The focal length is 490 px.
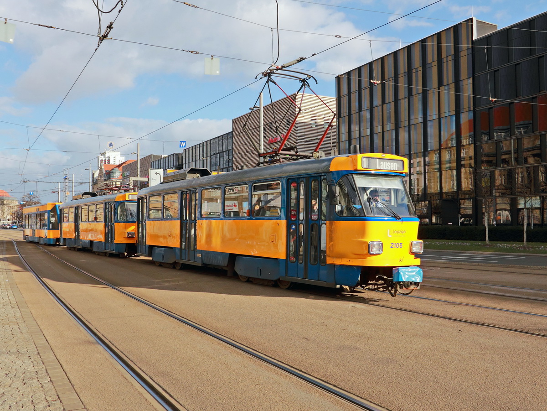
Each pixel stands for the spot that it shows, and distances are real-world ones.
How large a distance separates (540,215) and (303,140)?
825 inches

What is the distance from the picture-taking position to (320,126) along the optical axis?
156 feet

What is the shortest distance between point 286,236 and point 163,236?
739cm

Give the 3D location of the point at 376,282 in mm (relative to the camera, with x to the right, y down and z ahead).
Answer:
(2081, 1553, 9844)

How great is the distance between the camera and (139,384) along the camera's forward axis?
4965mm

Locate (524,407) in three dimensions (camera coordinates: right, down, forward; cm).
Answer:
(211, 169, 410)

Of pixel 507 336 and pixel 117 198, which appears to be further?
pixel 117 198

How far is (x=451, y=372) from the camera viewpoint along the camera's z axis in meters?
5.04

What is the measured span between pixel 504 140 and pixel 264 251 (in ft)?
98.7

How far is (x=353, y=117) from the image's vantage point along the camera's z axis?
4881cm

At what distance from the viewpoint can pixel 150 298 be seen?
10.3 meters

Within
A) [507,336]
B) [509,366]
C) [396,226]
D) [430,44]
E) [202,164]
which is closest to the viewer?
[509,366]

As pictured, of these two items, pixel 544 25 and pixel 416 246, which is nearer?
pixel 416 246

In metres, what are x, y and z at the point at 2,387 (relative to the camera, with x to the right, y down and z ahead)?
(-2.64, 1.77, 4.76)

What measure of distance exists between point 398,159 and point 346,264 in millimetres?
2476

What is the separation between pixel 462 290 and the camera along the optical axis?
1090cm

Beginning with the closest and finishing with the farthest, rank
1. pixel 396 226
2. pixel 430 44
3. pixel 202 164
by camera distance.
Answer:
pixel 396 226, pixel 430 44, pixel 202 164

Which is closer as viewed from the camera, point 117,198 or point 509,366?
point 509,366

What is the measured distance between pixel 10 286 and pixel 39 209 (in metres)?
28.1

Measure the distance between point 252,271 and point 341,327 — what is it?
513 centimetres

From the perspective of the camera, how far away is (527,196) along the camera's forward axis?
31719mm

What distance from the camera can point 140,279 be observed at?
45.1 ft

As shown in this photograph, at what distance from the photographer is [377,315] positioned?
320 inches
